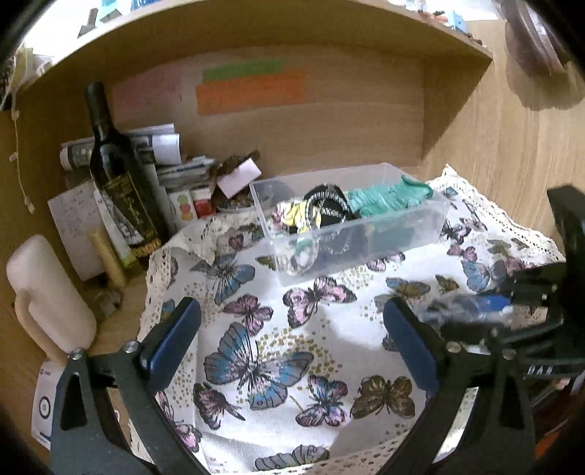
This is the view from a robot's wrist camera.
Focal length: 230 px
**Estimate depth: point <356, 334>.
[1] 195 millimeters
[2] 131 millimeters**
[1]

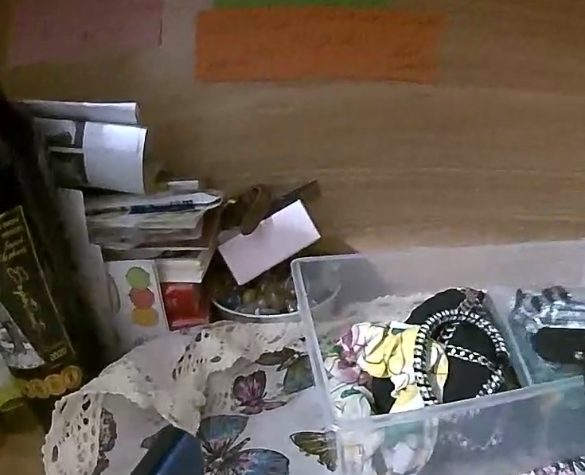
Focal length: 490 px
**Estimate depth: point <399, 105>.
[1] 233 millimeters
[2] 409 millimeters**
[2]

